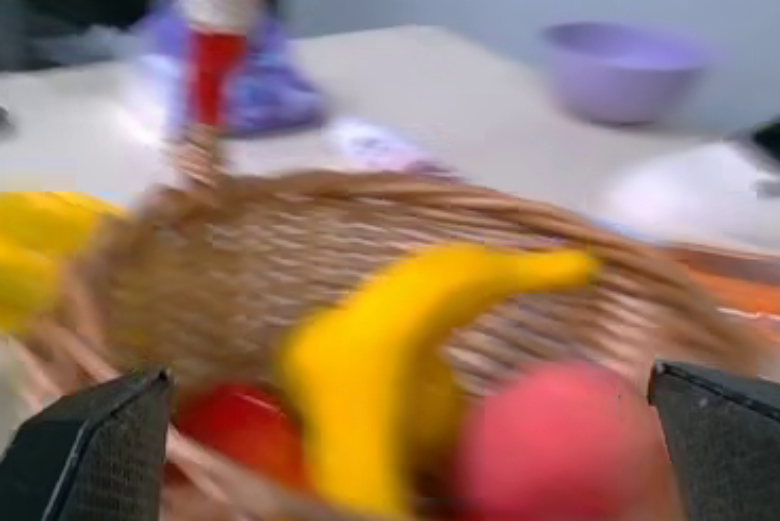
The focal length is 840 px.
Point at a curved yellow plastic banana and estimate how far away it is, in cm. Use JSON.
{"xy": [351, 371], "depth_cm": 24.1}
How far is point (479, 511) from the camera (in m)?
0.252
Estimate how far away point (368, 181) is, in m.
0.296
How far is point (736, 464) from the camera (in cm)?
8.3
